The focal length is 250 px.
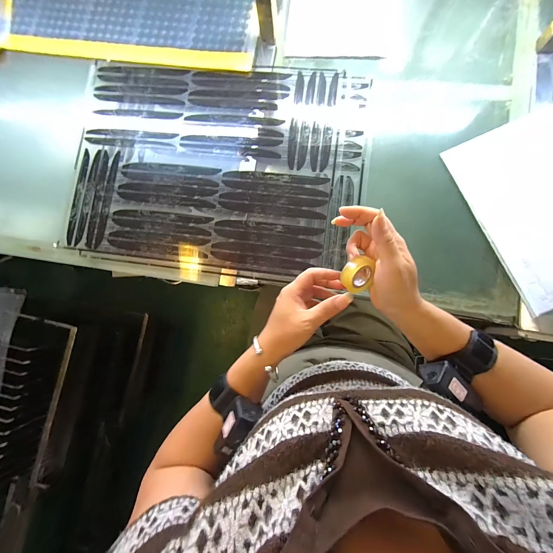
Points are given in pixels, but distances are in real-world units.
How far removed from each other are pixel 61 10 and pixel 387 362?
1.004 metres

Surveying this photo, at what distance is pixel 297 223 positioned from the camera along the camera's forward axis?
0.450m

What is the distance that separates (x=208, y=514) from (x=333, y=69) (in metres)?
0.660

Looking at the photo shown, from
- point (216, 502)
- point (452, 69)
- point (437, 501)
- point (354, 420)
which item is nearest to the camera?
point (437, 501)

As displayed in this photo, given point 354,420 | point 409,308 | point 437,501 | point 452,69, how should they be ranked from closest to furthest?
point 437,501 → point 354,420 → point 409,308 → point 452,69

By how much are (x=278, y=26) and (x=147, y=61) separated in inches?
10.91

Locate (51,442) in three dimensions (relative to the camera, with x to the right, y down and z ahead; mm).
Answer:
(-588, 433, 647)

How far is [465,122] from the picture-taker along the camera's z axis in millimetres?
442

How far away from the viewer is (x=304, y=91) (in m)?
0.476

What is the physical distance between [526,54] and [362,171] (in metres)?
0.355

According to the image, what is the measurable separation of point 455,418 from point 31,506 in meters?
1.052

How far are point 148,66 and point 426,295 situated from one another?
0.699 meters

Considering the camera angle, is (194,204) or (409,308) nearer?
(409,308)

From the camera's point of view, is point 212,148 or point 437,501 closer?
point 437,501

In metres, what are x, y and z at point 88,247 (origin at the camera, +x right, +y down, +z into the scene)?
(-0.361, -0.056, 0.476)

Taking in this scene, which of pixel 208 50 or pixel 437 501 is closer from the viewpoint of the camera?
pixel 437 501

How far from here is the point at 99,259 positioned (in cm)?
47.4

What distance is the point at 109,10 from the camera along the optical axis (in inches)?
21.07

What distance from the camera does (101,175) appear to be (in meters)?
0.487

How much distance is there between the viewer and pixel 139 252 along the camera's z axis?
0.469m

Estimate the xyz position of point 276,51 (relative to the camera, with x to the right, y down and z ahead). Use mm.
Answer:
(0, -446, 490)

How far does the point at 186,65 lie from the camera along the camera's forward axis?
0.500 m

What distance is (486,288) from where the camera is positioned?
16.50 inches
